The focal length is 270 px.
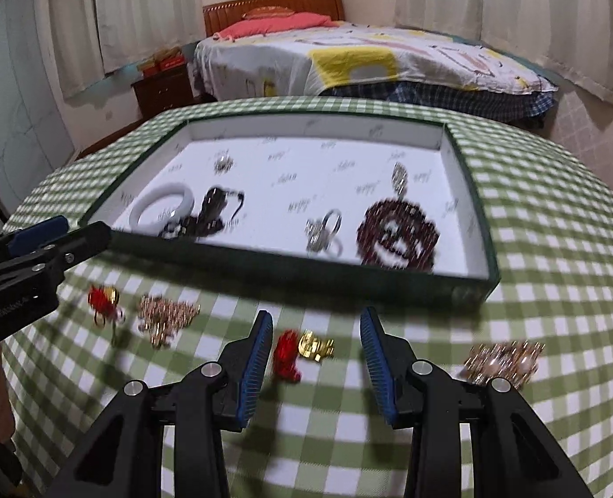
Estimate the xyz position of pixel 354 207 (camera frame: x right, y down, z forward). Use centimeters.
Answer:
(3.8, -3.3, 21.0)

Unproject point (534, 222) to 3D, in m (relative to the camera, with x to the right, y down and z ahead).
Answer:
(0.211, -0.025, 0.185)

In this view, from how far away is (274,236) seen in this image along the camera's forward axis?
0.645 feet

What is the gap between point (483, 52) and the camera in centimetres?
86.6

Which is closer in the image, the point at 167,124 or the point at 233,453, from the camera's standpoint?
the point at 233,453

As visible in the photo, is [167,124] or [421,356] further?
[167,124]

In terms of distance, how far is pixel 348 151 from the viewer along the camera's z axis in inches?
10.66

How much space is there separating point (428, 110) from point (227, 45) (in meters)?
1.217

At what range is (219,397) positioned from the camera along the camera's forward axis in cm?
6.9

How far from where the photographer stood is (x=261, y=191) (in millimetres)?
236

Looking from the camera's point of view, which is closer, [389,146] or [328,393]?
[328,393]

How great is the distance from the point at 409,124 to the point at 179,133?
28.5 cm

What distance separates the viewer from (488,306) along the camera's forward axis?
142 mm

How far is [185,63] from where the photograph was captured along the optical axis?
5.129 feet

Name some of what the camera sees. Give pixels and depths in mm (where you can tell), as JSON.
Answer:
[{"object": "silver ring", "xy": [324, 232]}, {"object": "maroon beaded bracelet", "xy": [397, 234]}, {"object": "gold bead", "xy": [302, 349], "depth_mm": 137}, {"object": "white bangle", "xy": [163, 210]}, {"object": "green-and-white checked tablecloth", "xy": [557, 263]}]

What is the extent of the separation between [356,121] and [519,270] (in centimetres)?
22.2

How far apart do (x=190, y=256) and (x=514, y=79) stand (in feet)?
4.224

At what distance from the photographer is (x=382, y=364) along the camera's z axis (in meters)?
0.082
